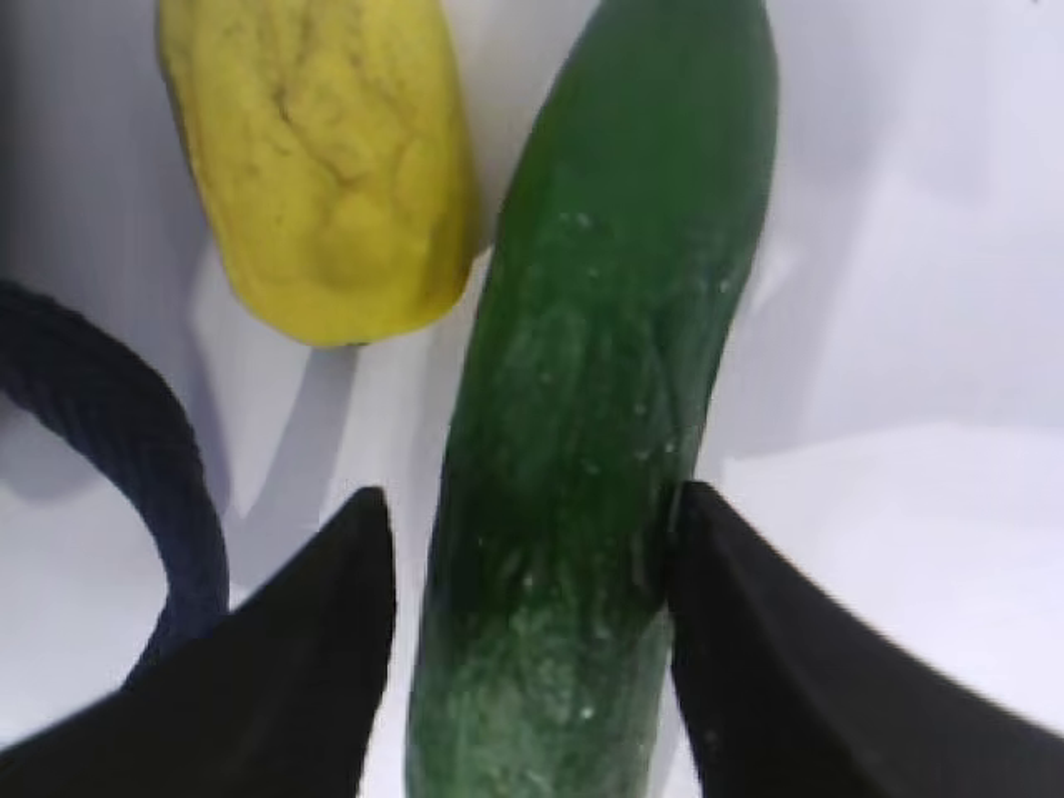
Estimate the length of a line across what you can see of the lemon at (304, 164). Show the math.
True size ≈ 4.1 cm
Opposite edges: (196, 183), (468, 136)
Apparent size = √((468 − 196)² + (183 − 136)²) = 276 px
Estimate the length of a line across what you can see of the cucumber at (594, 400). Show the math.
True size ≈ 3.4 cm
Opposite edges: (463, 373), (705, 423)
Apparent size = √((705 − 463)² + (423 − 373)²) = 247 px
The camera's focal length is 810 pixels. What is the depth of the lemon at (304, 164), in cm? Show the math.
Distance from the camera = focal length × true size / apparent size = 810 × 4.1 / 276 = 12.0 cm
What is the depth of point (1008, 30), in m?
0.123
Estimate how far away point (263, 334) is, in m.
0.173
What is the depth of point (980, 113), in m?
0.126
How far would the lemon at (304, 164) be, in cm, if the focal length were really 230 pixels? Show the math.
Distance from the camera = focal length × true size / apparent size = 230 × 4.1 / 276 = 3.4 cm
